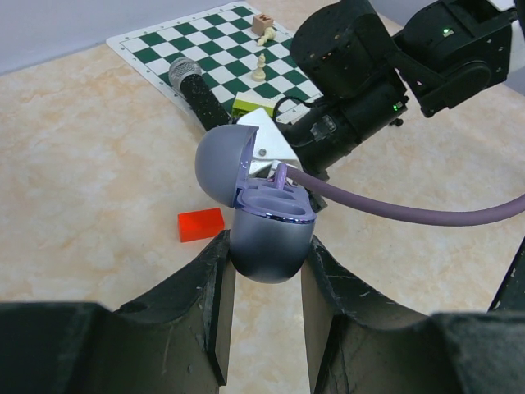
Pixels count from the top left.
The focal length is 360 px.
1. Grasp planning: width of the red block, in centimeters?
3.1 centimeters
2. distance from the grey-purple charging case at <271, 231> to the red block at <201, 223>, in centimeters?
30.6 centimeters
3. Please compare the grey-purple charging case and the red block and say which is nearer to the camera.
the grey-purple charging case
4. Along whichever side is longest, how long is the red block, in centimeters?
5.1 centimeters
